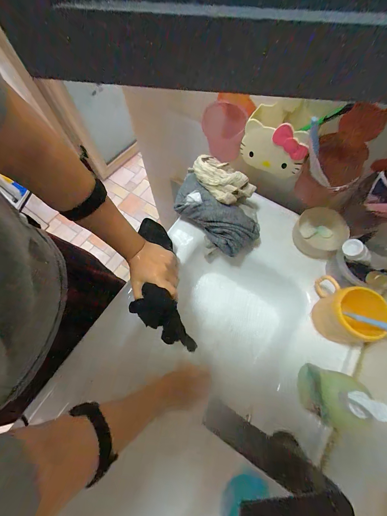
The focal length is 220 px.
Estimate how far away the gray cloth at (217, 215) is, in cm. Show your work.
Endpoints: (180, 186), (253, 246)
Physical size ~ 21.0 cm
Size in pixels = sqrt((253 - 180)**2 + (246 - 186)**2) = 94 px
Distance from the camera = focal length * physical size / size in pixels = 220 * 21.0 / 94 = 49.1 cm
